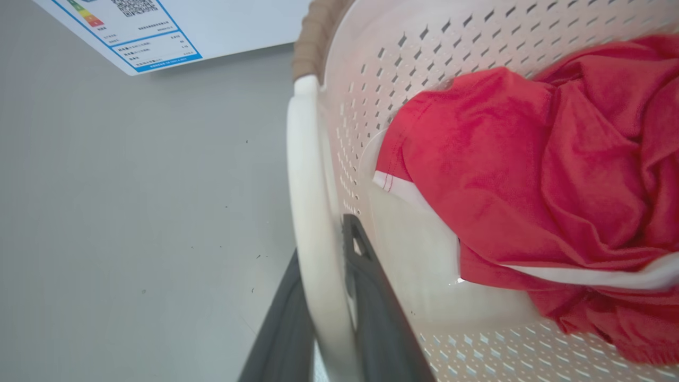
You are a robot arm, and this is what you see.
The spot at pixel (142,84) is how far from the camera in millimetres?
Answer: It's roughly 296 millimetres from the lens.
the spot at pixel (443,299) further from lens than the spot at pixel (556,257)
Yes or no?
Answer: yes
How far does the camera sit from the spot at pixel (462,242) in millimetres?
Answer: The camera is 188 millimetres from the spot at pixel (462,242).
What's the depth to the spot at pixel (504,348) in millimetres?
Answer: I'd estimate 172 millimetres.
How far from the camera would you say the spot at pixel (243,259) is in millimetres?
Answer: It's 257 millimetres away.
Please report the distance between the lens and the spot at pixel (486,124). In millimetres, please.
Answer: The spot at pixel (486,124) sits about 185 millimetres away.
